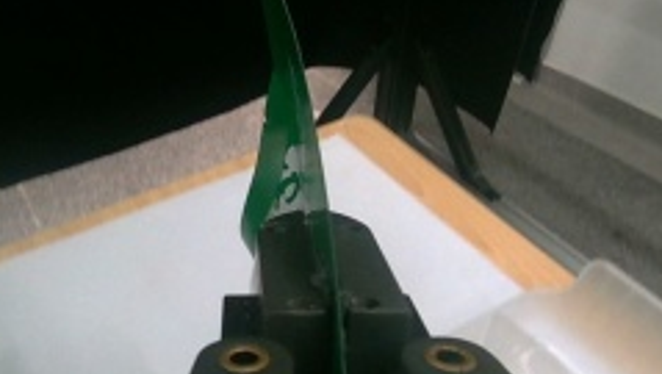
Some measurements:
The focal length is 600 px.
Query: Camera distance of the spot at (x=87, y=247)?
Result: It's roughly 0.502 m from the lens.
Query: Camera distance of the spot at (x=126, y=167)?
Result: It's roughly 1.595 m from the lens.
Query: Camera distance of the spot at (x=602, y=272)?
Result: It's roughly 0.392 m from the lens.
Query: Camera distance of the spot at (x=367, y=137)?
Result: It's roughly 0.657 m from the lens.
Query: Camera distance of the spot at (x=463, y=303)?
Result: It's roughly 0.484 m from the lens.
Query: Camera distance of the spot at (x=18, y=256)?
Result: It's roughly 0.490 m from the lens.
